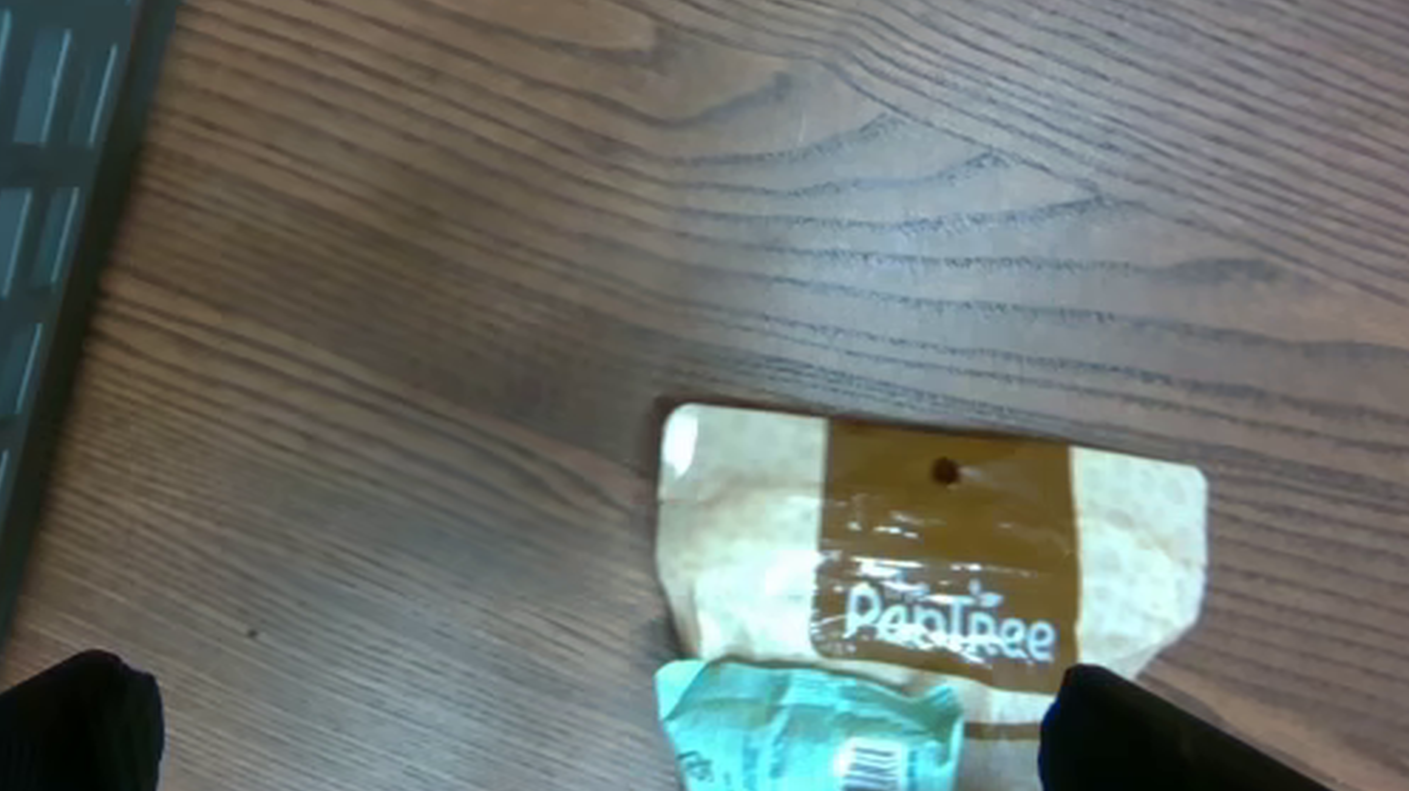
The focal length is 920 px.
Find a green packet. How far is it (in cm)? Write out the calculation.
Pixel: (815, 752)
Opposite edges: (681, 775), (953, 775)
Span in the image = 953 − 681 = 272 px
Actual span ≈ 7.6 cm
Depth = focal length × actual span / span in the image = 920 × 7.6 / 272 = 25.7 cm
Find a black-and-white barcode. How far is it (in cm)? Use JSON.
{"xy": [877, 758], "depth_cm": 23.5}
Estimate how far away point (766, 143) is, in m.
0.259
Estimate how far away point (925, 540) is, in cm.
24.3
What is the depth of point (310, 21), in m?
0.262
